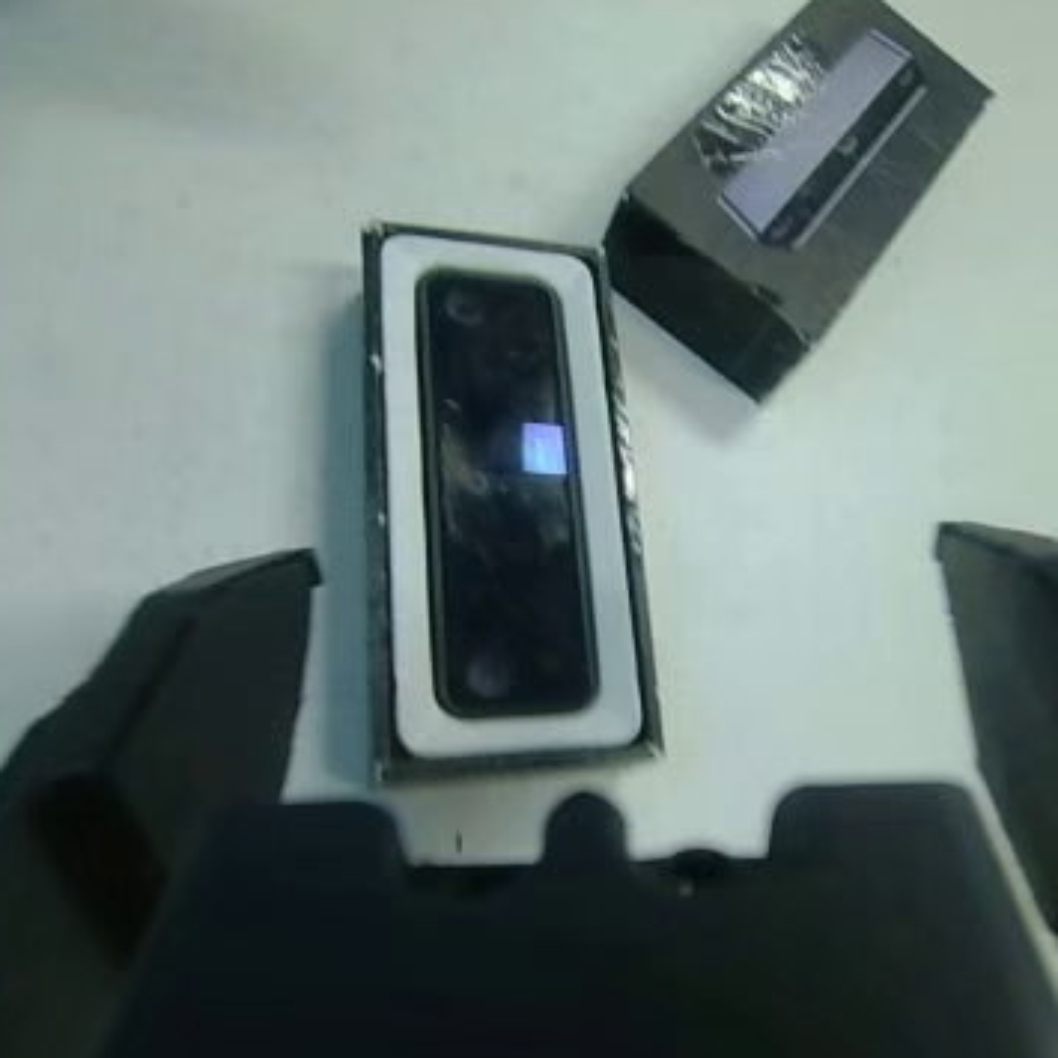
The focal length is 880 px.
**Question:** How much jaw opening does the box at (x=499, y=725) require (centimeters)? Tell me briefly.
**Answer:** A gripper closing on the box at (x=499, y=725) needs an opening of about 4.5 centimeters.

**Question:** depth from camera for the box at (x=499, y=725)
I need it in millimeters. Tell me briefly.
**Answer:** From where the picture was taken, the box at (x=499, y=725) is about 144 millimeters away.

